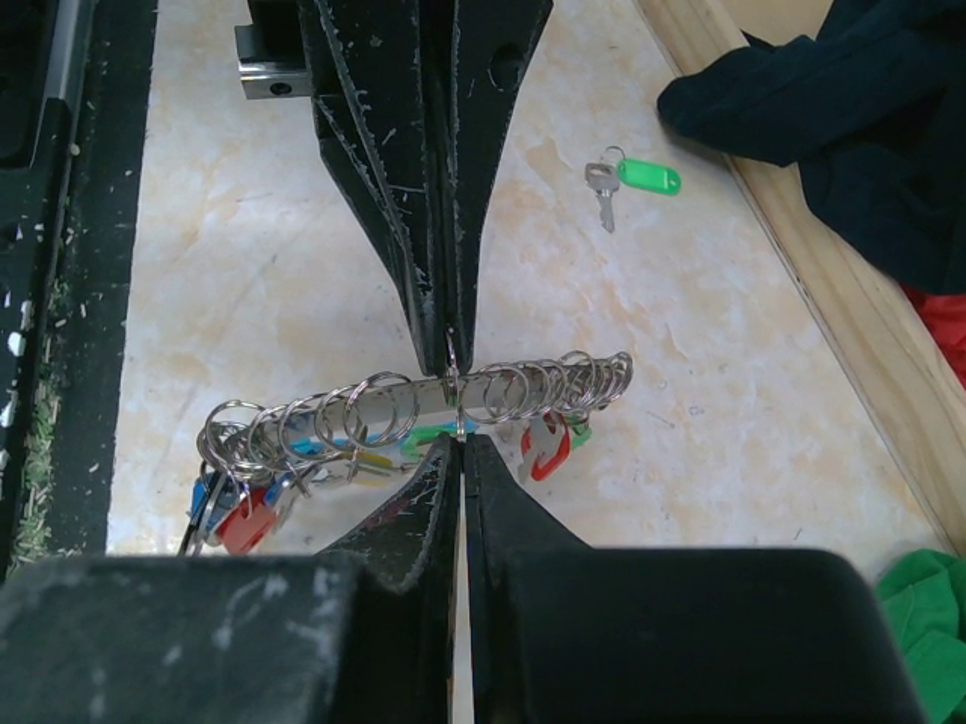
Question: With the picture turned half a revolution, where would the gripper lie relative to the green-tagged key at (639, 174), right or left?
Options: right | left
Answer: right

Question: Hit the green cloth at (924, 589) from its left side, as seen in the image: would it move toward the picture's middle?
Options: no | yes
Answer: no

